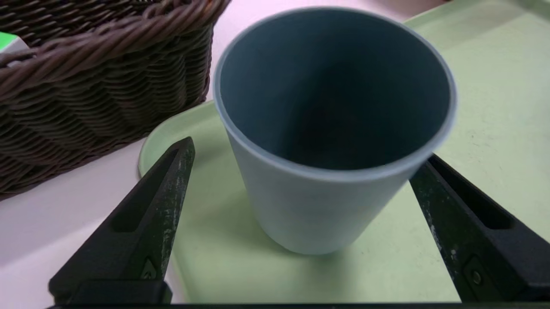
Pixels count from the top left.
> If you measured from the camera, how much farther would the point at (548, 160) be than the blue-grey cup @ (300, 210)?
0.09 m
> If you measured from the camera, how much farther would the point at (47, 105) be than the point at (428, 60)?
0.05 m
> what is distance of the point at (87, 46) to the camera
0.11 m
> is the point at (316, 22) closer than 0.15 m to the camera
Yes
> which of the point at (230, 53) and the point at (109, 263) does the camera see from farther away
The point at (230, 53)
